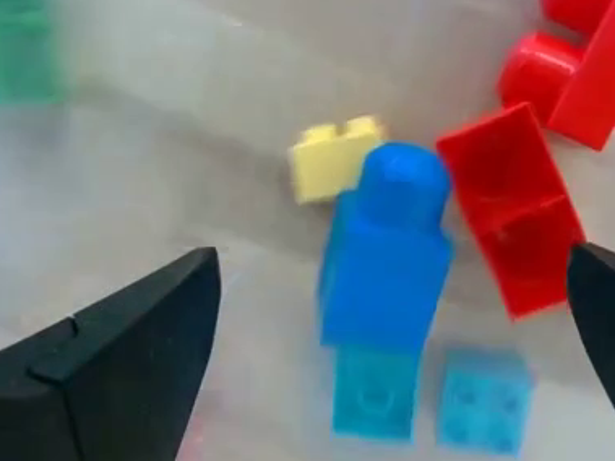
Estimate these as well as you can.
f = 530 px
In the photo, does the red block located at 511,190 sit to the right or to the left of the fingertips?
=> right
Toward the red block located at 511,190: must the light blue block located at 378,375 shift left or right in the frame?
=> right
vertically in the picture, does the light blue block located at 378,375 go down or up to reach the red block located at 511,190?
=> up
